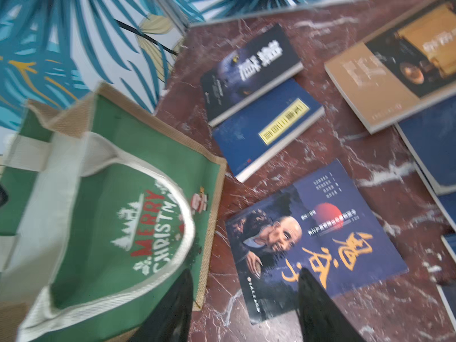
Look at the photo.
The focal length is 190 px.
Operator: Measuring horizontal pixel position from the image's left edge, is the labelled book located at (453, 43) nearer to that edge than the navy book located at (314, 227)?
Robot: no
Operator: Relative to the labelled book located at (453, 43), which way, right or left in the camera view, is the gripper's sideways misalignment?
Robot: left
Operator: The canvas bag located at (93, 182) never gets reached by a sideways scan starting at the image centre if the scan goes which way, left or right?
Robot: right
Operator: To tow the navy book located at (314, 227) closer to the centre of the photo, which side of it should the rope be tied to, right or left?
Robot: left
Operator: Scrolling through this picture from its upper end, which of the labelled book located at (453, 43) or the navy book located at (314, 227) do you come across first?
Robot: the labelled book
